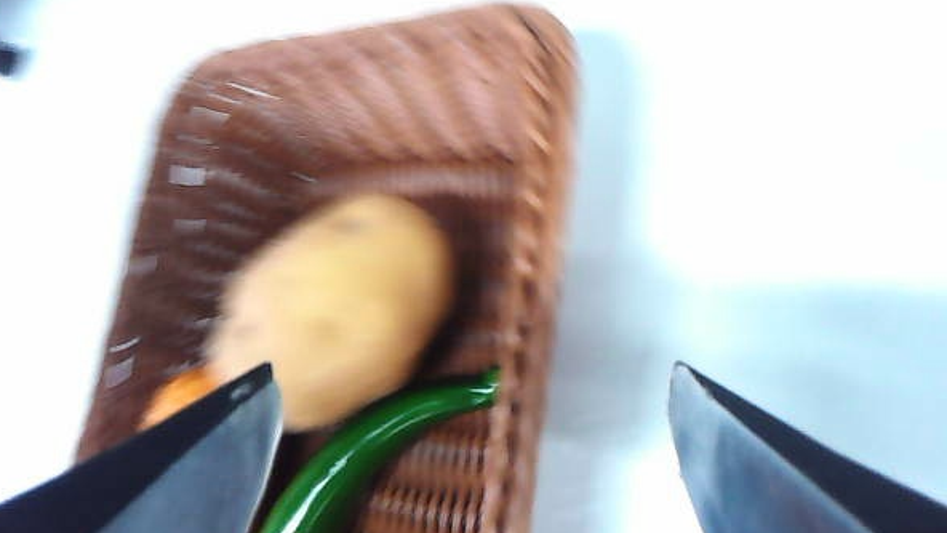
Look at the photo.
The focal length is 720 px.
Prompt: Looking down the gripper's axis, how far ahead of the tips is the potato near <336, 300>?
Response: 101 mm from the fingertips.

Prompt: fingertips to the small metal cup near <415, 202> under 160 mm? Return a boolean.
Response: This image doesn't seem to have a small metal cup in it.

